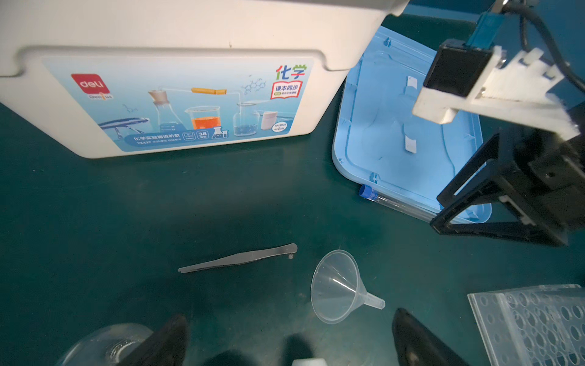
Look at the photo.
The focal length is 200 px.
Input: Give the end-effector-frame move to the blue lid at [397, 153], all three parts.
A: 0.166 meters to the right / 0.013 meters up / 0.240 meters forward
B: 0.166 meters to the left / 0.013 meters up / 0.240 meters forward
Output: A
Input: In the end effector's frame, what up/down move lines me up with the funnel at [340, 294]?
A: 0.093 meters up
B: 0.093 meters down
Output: B
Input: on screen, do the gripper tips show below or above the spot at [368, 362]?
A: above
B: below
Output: A
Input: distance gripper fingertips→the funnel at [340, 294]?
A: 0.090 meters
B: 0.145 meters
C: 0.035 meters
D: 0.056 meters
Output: B
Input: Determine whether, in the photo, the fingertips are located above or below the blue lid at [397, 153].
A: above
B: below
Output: B
